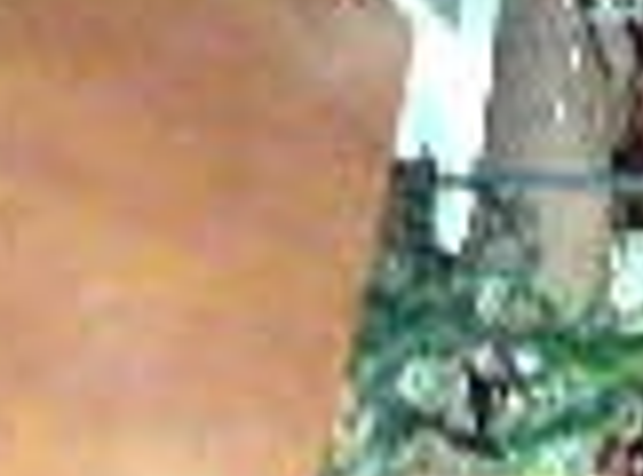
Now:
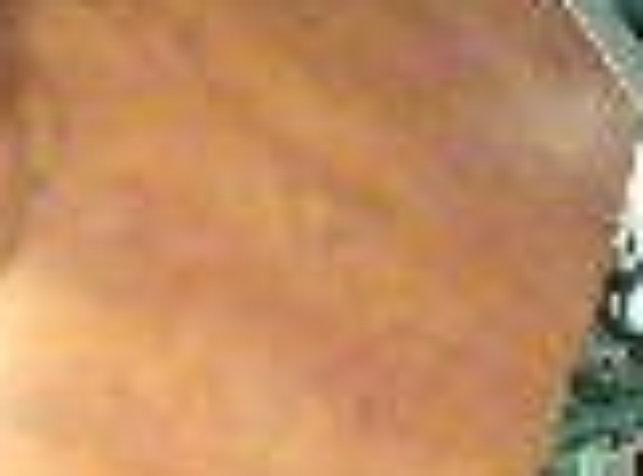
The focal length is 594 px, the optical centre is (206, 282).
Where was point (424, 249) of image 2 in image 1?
[147, 213]
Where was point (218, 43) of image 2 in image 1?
out of view
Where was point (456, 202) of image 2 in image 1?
[182, 153]
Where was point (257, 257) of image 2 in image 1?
out of view
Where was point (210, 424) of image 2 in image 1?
out of view
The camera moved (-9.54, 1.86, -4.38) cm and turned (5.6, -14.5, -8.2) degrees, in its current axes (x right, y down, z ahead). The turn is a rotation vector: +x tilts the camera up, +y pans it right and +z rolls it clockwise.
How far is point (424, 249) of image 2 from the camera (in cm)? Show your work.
In image 1: (147, 213)
Lens distortion: too large to triangulate
Depth by eye ≈ 41.1 cm
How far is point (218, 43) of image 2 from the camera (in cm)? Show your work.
In image 1: out of view, so can't triangulate
Depth by eye ≈ 32.6 cm
